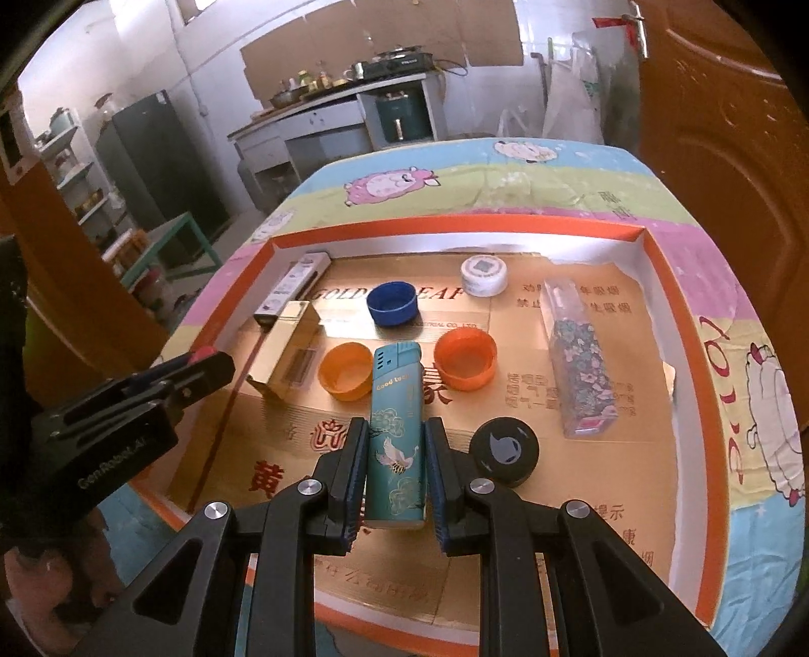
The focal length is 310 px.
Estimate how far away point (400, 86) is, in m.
1.13
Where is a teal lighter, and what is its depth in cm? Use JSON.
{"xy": [394, 486], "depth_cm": 10.6}
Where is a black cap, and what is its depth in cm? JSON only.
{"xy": [504, 448], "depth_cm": 11.4}
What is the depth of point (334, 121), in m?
1.26
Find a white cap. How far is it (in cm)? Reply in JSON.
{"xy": [484, 274], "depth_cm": 18.0}
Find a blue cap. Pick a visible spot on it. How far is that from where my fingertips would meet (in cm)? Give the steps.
Where the fingertips would meet: at (401, 432), depth ≈ 12.9 cm
Blue cap: at (392, 302), depth ≈ 19.1 cm
Forward = object depth − fingertip depth = 19.1 − 12.9 = 6.2 cm
Right of the fingertips ≈ -0.5 cm
Down from the fingertips ≈ -6.3 cm
Distance = √(forward² + right² + down²) = √(6.2² + (-0.5)² + (-6.3)²) = 8.9 cm
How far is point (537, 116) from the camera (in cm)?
128.1
